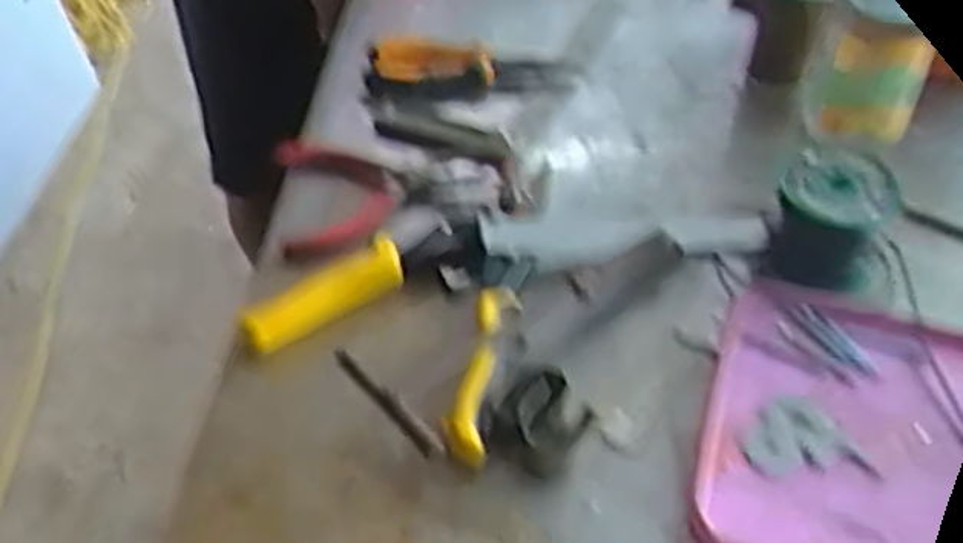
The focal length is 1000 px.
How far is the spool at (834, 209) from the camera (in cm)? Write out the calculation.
Edges: (834, 147), (834, 289)
True span ≈ 8.6 cm
Span in the image = 289 − 147 = 142 px
Distance from the camera = focal length × true span / span in the image = 1000 × 8.6 / 142 = 60.6 cm
